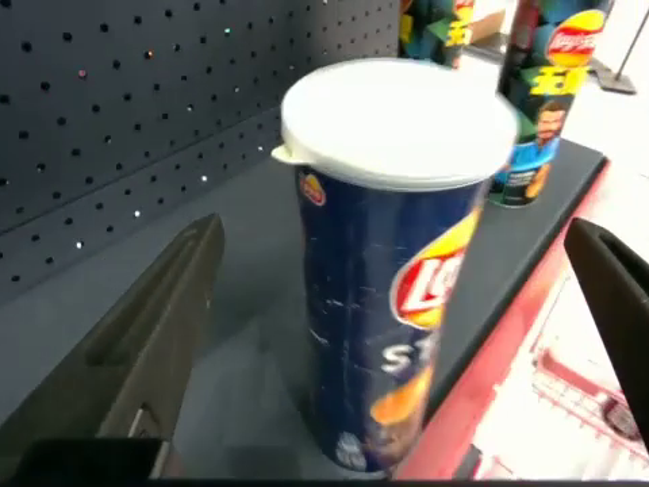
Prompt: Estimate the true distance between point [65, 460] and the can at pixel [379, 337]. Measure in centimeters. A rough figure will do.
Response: 11 centimeters

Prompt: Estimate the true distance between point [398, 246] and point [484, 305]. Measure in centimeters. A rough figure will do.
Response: 22 centimeters

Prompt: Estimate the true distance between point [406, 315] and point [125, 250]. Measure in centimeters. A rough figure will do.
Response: 30 centimeters

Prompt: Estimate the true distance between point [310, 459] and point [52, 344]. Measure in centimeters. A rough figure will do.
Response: 20 centimeters

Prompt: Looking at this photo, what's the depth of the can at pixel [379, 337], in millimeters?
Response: 159 millimeters

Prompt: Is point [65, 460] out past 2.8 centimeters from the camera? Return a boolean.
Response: True

